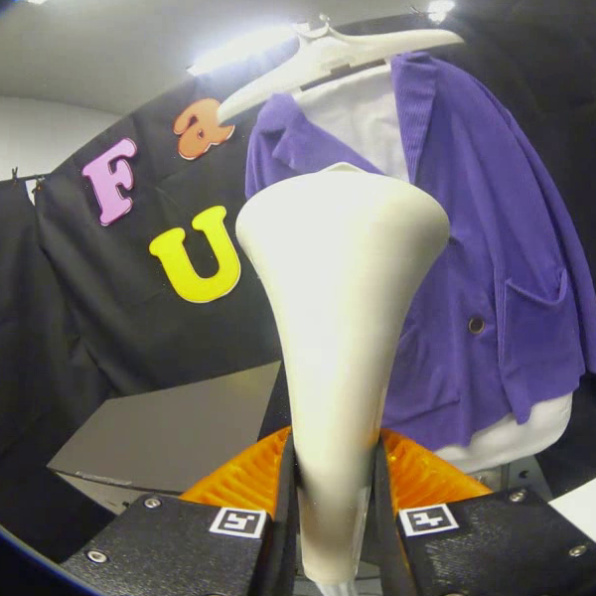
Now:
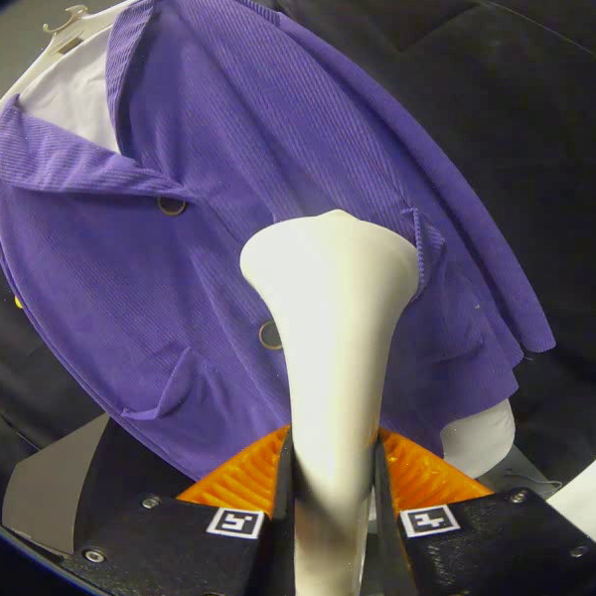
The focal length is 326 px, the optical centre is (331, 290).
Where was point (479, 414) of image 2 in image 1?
[552, 400]
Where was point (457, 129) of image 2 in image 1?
[578, 192]
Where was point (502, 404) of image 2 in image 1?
[567, 396]
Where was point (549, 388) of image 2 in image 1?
[581, 418]
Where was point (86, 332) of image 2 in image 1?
hidden
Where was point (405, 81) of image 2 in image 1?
[547, 140]
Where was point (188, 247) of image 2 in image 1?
[446, 268]
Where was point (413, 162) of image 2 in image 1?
[566, 247]
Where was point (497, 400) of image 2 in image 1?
[565, 392]
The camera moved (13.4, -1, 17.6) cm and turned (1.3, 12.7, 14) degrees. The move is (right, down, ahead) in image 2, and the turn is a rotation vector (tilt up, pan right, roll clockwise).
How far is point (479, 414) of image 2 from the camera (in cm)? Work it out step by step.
Same point in image 1: (552, 400)
Lens distortion: too large to triangulate
Depth ~ 25.8 cm
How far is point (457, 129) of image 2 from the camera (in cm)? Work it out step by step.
Same point in image 1: (578, 192)
Lens distortion: too large to triangulate
Depth ~ 59.4 cm
